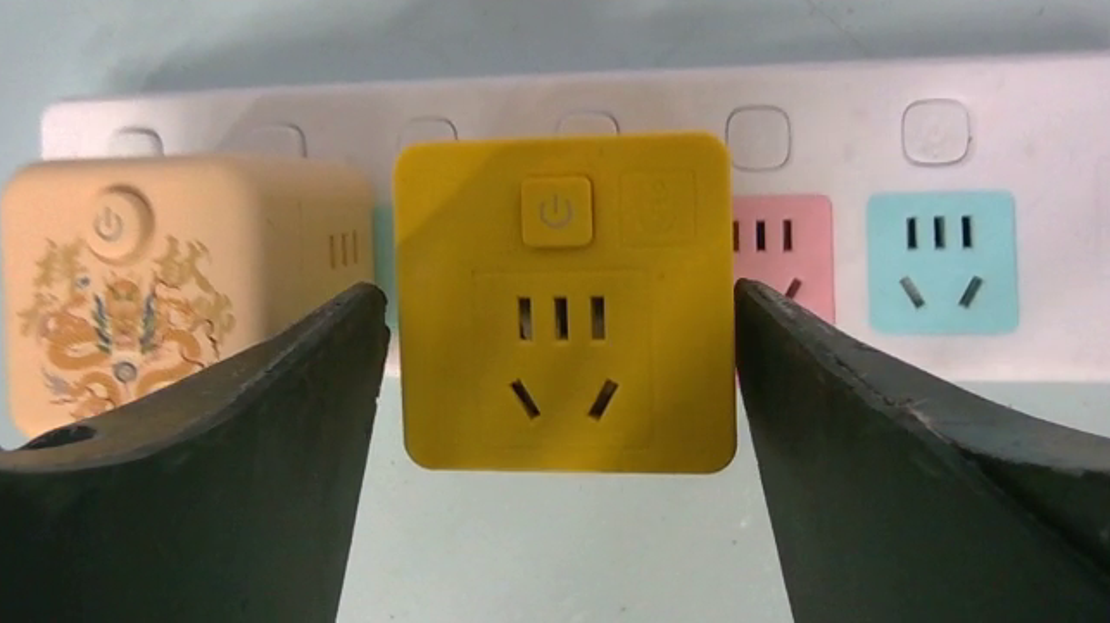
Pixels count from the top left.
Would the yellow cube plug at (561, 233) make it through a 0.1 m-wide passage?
yes
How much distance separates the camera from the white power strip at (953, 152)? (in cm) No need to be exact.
18 cm
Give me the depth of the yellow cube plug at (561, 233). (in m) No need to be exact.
0.13 m
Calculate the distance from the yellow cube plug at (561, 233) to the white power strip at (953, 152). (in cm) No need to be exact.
11 cm
